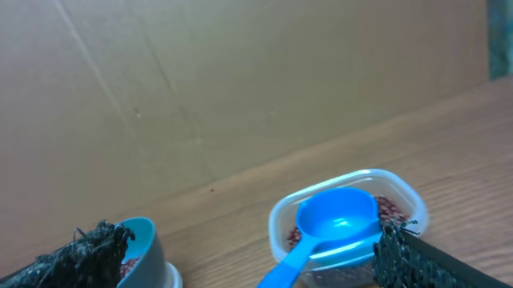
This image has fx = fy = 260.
Forward distance along the gripper's pointing direction, fingertips to the small blue scoop? Round it.
18 centimeters
Whether the small blue scoop is to the gripper's right. Return a boolean.
True
